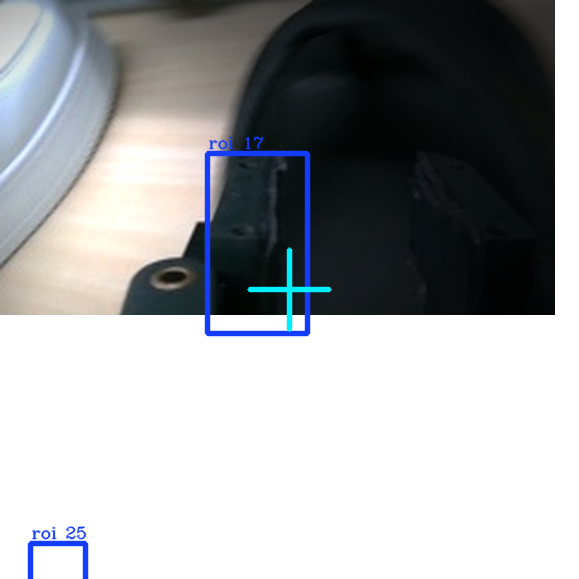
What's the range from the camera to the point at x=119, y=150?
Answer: Close to 26.8 cm.
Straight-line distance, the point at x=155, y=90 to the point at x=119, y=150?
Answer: Roughly 4.3 cm in a straight line.
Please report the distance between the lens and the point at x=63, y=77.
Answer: The camera is 26.6 cm from the point at x=63, y=77.
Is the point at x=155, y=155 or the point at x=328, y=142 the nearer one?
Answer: The point at x=328, y=142 is nearer.
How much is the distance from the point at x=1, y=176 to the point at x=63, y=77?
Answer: My estimate is 6.0 cm.
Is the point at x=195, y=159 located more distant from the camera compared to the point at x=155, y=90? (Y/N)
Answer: N
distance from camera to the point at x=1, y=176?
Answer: Its depth is about 23.4 cm.
